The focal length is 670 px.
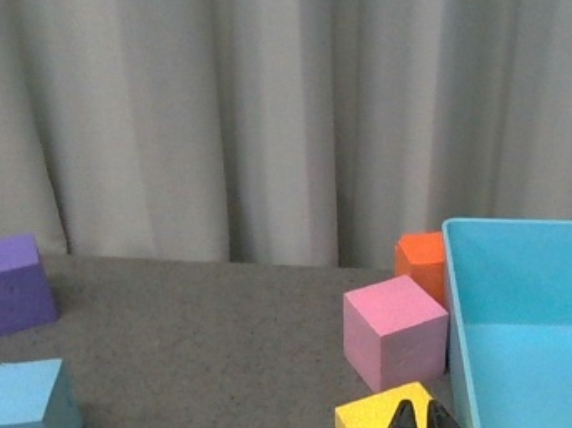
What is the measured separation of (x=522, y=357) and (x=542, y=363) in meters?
0.017

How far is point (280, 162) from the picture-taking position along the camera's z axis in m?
0.636

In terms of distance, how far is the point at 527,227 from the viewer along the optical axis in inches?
21.00

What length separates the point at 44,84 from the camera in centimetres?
65.0

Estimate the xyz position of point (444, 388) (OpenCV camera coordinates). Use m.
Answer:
(0.122, 0.134, 0.493)

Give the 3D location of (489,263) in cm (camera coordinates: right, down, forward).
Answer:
(17.2, 4.2, 54.8)

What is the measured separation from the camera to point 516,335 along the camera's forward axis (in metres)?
0.548

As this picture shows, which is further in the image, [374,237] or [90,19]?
[374,237]

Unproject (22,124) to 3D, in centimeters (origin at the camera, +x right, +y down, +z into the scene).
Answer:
(-24.4, -8.3, 65.1)

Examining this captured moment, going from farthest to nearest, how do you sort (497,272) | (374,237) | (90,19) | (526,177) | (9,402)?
(374,237), (526,177), (90,19), (497,272), (9,402)

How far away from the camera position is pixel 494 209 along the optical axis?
0.680m

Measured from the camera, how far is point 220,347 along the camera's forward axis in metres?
0.559

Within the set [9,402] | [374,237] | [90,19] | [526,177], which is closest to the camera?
[9,402]

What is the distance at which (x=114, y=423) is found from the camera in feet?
1.597

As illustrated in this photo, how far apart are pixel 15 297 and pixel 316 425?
0.946ft

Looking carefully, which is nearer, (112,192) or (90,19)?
(90,19)

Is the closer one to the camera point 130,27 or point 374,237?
point 130,27

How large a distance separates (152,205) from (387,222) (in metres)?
0.235

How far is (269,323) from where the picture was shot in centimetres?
58.4

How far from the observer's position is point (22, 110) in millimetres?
647

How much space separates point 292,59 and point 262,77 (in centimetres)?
3.6

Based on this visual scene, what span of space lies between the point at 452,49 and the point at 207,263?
1.031 feet

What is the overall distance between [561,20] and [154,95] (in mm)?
360
